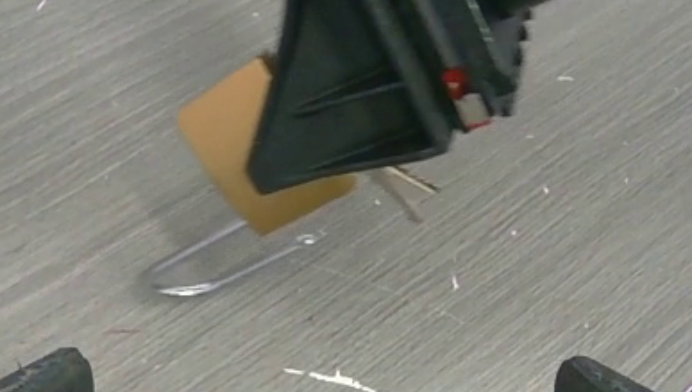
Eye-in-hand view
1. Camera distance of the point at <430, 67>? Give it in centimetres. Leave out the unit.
22.2
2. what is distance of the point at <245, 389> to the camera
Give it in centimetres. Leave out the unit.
35.1
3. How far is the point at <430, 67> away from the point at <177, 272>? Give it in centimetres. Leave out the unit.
19.5
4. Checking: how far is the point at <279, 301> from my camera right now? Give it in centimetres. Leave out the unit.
37.2
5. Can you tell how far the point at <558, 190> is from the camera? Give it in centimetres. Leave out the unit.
42.6
